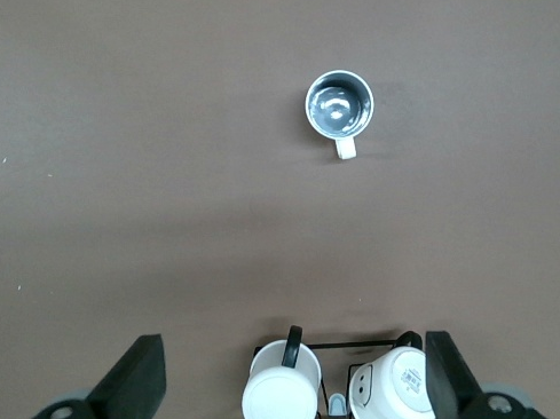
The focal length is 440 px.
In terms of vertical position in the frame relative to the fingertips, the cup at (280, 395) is further down.
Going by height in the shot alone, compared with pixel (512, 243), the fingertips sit lower.
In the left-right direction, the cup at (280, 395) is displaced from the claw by 4 centimetres to the left.
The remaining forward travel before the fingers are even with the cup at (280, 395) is 32 centimetres.
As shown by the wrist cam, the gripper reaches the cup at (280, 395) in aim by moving down.
